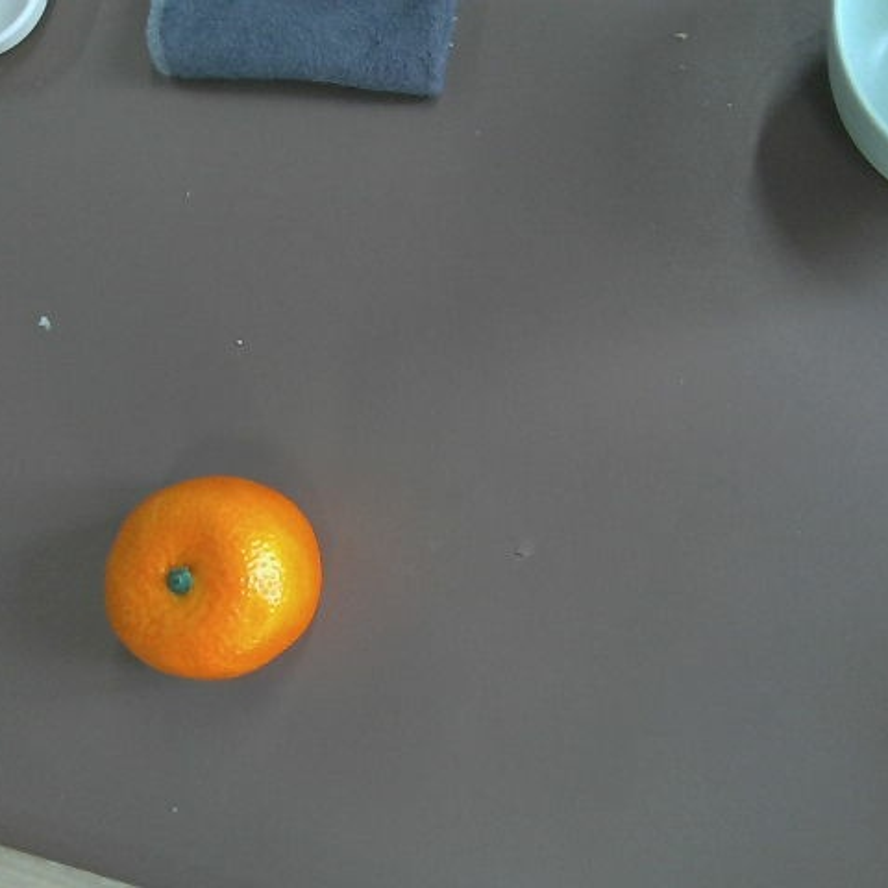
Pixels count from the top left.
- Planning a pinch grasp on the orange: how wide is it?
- The orange has a width of 7.1 cm.
